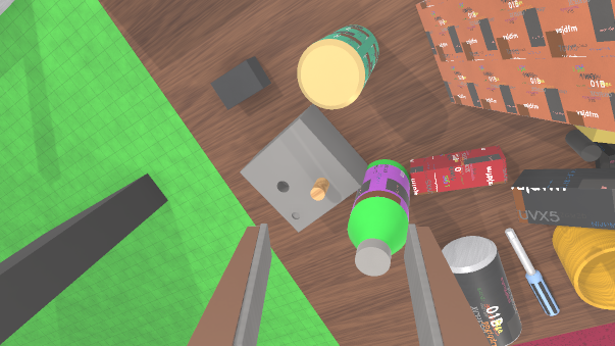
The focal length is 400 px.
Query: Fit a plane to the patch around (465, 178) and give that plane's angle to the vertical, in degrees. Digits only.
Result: 90
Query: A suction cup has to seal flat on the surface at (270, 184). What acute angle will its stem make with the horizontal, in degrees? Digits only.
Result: 90
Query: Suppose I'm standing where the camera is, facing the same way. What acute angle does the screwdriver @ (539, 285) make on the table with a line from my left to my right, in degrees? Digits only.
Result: 55
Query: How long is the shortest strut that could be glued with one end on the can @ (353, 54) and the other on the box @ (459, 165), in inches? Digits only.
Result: 4
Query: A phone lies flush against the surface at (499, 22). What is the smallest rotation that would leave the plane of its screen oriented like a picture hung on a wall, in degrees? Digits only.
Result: 23
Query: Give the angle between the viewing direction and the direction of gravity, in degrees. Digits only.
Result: 28
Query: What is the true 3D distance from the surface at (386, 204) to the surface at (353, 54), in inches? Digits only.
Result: 6
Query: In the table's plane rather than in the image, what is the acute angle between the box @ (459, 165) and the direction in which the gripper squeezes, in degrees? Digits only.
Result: 14
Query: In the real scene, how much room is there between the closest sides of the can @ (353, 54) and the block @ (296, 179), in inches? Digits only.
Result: 2
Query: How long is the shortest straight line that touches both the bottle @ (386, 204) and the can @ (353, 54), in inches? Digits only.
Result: 4
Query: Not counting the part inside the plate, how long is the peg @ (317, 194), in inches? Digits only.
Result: 1
